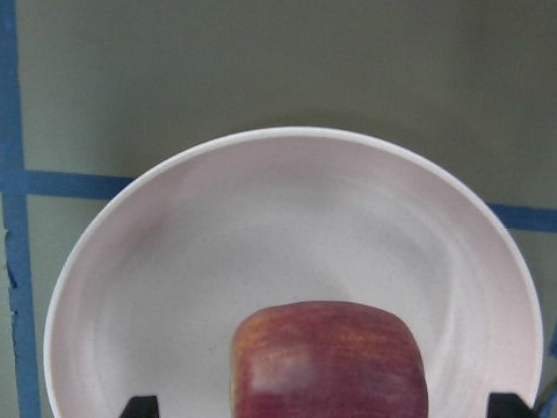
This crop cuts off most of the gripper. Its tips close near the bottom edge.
### Say whether the bowl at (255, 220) is left of the gripper.
Yes

### How close are the fingertips to the apple, distance-wise? I need it in cm.
0.8 cm

### How far is the bowl in front of your fingers, counting only the direction they point? I need it in cm.
6.6 cm

